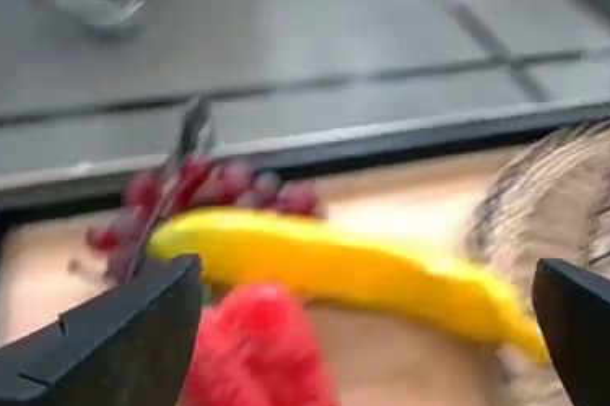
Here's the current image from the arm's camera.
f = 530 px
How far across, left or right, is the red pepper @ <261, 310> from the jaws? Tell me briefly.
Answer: Should be 40 mm to the left.
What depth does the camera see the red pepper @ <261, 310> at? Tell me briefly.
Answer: Looks like 220 mm.
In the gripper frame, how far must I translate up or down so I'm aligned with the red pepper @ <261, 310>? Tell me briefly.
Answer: Looks like 67 mm down.
